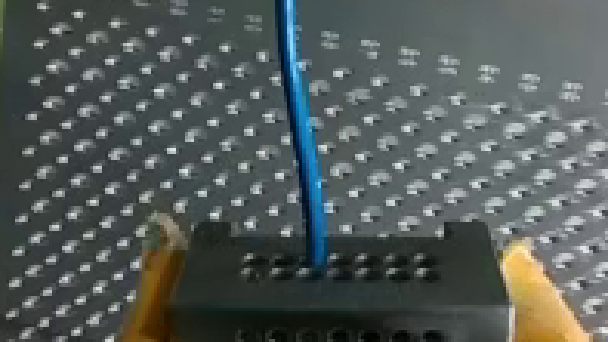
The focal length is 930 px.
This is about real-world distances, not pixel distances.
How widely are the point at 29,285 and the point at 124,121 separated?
11.8 cm

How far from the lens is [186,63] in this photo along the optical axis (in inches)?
18.77

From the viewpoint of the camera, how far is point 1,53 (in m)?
0.50

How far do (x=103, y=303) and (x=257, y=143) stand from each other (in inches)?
5.29

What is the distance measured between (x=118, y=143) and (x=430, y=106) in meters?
0.17

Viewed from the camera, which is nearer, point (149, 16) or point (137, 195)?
point (149, 16)

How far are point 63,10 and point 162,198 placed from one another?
111 millimetres

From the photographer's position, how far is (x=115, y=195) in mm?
507

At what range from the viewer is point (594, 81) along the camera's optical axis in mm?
437

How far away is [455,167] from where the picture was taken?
46.3cm

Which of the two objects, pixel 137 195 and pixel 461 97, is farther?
pixel 137 195

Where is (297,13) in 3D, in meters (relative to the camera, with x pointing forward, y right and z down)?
(0.458, -0.003, -0.078)

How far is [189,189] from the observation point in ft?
1.63

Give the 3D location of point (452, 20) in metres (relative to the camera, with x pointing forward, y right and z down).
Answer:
(0.443, 0.071, -0.073)

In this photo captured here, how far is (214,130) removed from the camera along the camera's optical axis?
48.4 cm

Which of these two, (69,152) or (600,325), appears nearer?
(600,325)

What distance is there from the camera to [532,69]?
1.449 feet
